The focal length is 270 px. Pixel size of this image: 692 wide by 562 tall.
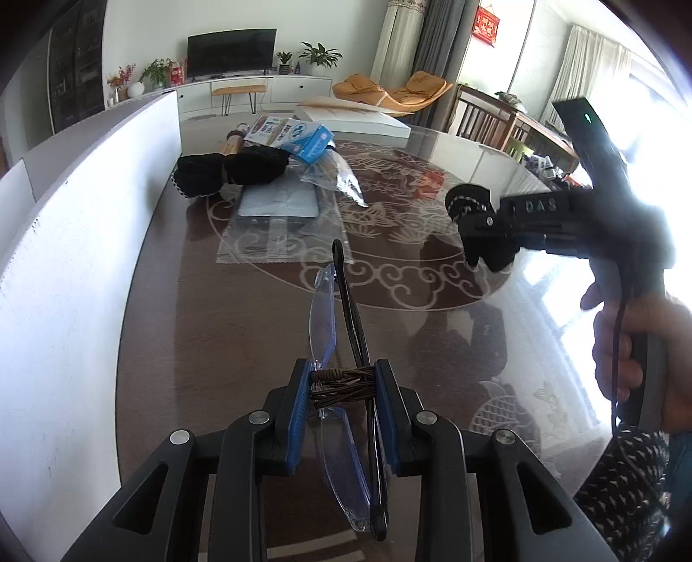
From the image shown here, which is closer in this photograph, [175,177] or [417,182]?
[175,177]

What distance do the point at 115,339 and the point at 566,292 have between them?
17.25 inches

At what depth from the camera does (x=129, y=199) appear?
5.92 inches

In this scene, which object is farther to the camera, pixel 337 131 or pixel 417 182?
pixel 337 131

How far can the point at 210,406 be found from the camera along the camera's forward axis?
120mm

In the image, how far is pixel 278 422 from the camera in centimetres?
7.6

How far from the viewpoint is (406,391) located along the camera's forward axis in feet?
0.30

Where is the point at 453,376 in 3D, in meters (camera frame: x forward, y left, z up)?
(0.153, -0.073, -0.048)

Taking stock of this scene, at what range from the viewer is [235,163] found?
0.20 metres

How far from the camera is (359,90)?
4.921 feet

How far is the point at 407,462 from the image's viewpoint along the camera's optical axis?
6.2 cm

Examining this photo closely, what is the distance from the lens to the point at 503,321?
190 millimetres

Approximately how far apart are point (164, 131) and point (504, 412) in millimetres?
406

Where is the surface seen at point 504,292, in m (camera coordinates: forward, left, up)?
(0.212, -0.154, 0.007)

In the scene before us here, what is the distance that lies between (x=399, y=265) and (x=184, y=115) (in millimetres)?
2877

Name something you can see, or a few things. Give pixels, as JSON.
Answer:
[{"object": "glasses", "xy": [324, 324]}]

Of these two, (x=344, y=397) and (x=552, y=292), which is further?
(x=552, y=292)

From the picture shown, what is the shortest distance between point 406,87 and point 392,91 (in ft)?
0.50
